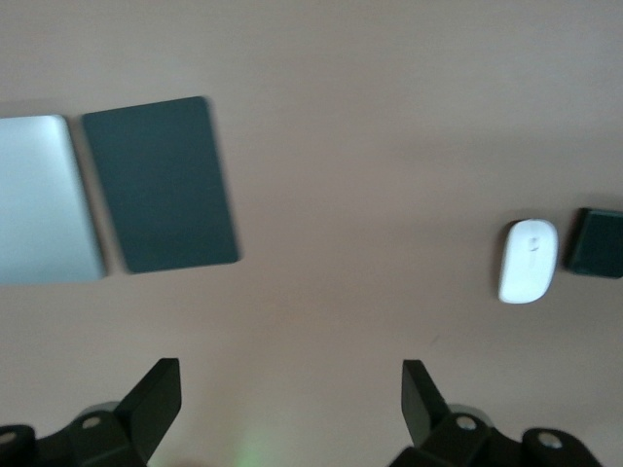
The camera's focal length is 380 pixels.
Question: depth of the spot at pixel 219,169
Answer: roughly 45.8 centimeters

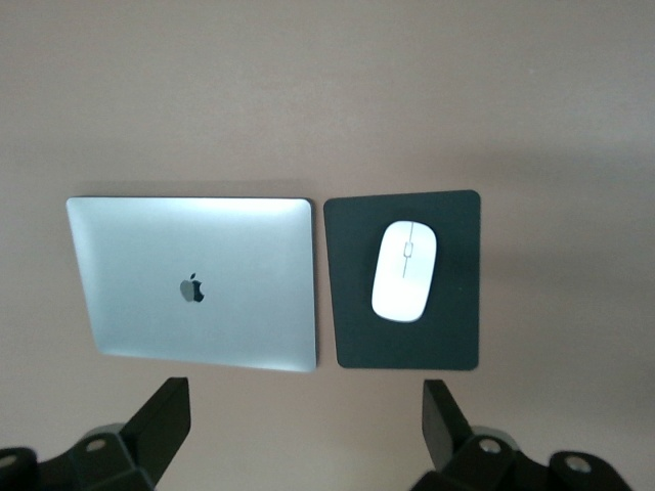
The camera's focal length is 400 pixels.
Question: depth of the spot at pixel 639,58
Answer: roughly 35.2 centimeters

